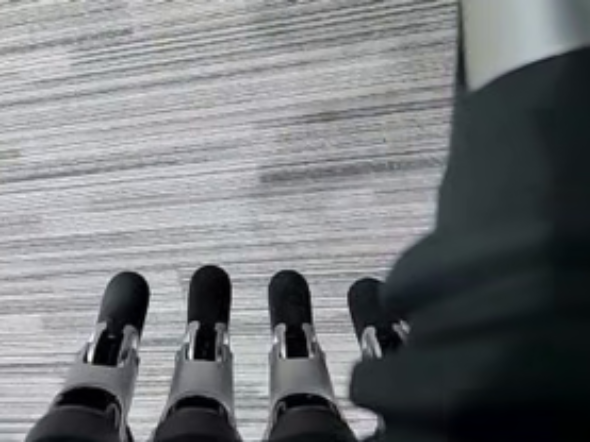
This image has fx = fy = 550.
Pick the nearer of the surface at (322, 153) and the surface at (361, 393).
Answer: Closer: the surface at (361, 393)
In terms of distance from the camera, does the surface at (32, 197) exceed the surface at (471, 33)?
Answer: Yep
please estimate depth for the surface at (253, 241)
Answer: Depth: 699 millimeters.
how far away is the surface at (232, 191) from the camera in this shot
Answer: Estimated at 677 millimeters.
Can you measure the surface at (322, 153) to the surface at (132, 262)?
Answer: Straight line: 293 millimeters.
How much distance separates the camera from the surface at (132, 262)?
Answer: Approximately 729 millimeters.
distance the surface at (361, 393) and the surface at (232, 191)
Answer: Around 620 millimeters.
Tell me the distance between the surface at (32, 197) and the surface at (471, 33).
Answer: roughly 740 millimeters
